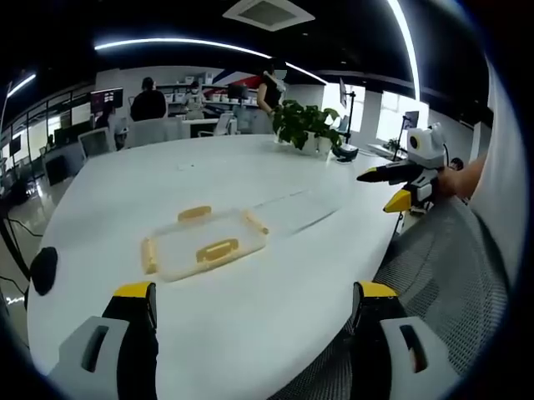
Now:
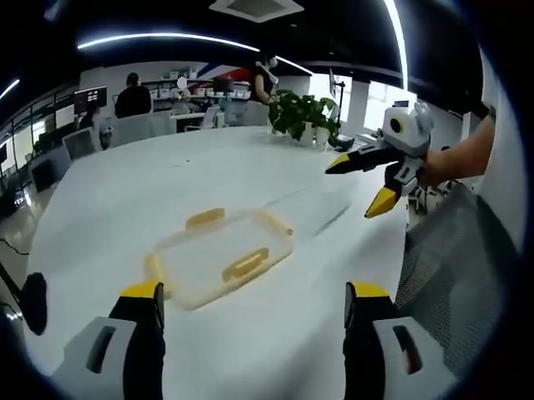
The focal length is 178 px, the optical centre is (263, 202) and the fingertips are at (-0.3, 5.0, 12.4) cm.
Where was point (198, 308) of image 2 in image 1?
[175, 281]
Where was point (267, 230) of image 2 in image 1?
[247, 227]
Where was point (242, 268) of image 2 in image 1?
[212, 252]
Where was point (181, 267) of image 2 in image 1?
[169, 250]
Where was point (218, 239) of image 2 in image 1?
[202, 231]
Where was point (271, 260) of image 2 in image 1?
[242, 251]
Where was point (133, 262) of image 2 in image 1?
[132, 246]
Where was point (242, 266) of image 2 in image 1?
[212, 250]
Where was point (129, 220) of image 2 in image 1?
[134, 213]
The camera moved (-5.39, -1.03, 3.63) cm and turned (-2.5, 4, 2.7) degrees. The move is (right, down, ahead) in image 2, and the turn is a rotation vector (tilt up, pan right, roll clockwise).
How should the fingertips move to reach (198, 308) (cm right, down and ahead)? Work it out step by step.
Same point in image 1: (175, 281)
Lens distortion: too large to triangulate
Depth by eye ≈ 14.8 cm
Right of the camera ≈ -6.6 cm
Down from the camera ≈ 10.9 cm
From the fingertips = (right, down, depth) - fingertips = (-6.6, 10.9, 14.8) - (-0.3, 5.0, 12.4) = (-6.3, 5.9, 2.4) cm
Is that point where the fingertips would close? no
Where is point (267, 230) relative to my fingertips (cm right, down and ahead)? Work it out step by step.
Same point in image 1: (247, 227)
Lens distortion: small
Corrected for the turn = (247, 227) rotated by (2.5, -4, -2.7) degrees = (236, 220)
Shift in x = 236 - 267 = -31 px
Pixels from centre = 236 - 263 = -27 px
Depth = (focal length * move right - pixels from centre * move ahead) / shift = (178 * (-5.39) - (-27) * 3.63) / (-31) = (-959.42 - (-98.01)) / (-31) = -861.41 / (-31) = 27.8 cm
Right of the camera = (x - centre x) * depth / focal length = (267 - 263) * 27.8 / 178 = 0.6 cm
Down from the camera = (y - centre y) * depth / focal length = (230 - 202) * 27.8 / 178 = 4.4 cm
From the fingertips = (right, down, depth) - fingertips = (0.6, 4.4, 27.8) - (-0.3, 5.0, 12.4) = (0.9, -0.6, 15.4) cm
Is that point where the fingertips would close? no
